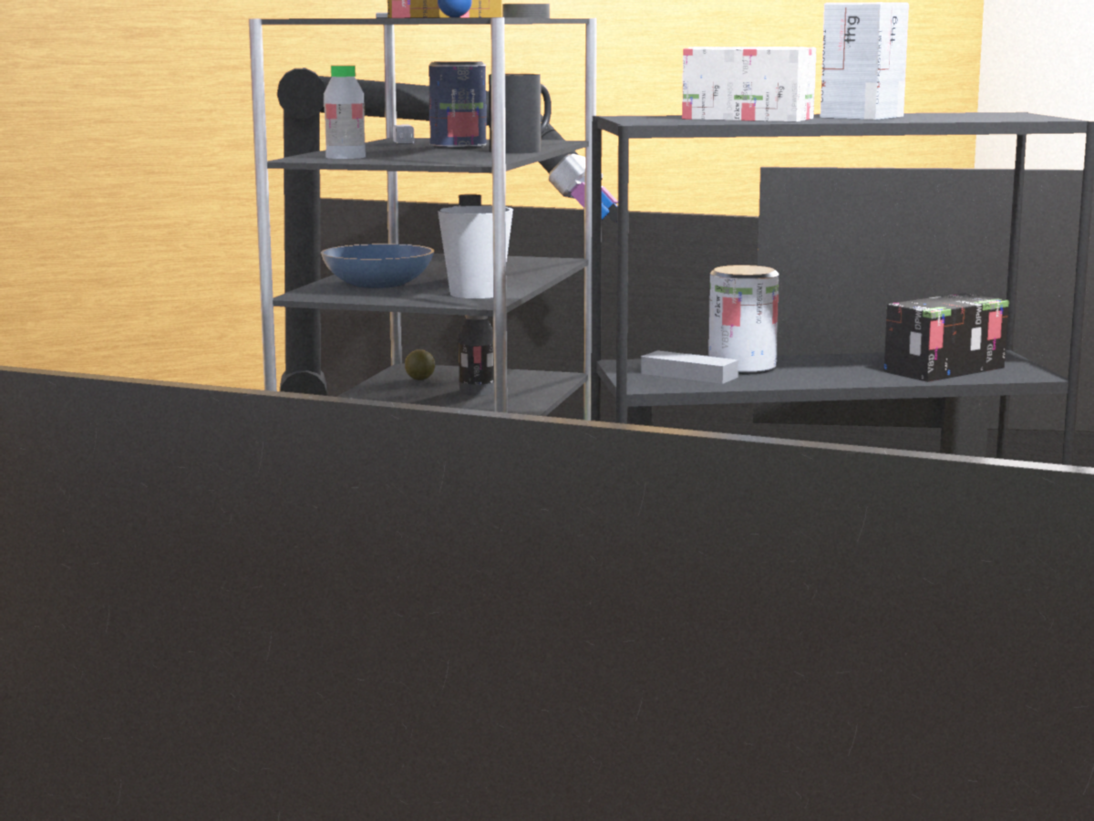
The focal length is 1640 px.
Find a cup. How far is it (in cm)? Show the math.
Position in the image: (469, 249)
Edges: (444, 252), (492, 251)
Size in the image = √((492 − 444)² + (252 − 251)²) = 48 px
Real size ≈ 5.9 cm
Distance from the camera = focal length × real size ÷ size in the image = 1640 × 5.9 ÷ 48 = 201.6 cm
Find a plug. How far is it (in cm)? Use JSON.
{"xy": [403, 134], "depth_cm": 220.9}
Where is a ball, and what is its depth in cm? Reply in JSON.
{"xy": [419, 365], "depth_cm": 227.2}
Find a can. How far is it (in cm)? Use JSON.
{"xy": [457, 104], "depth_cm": 209.9}
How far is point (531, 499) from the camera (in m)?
1.600
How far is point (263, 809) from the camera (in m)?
1.811
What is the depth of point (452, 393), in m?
2.214
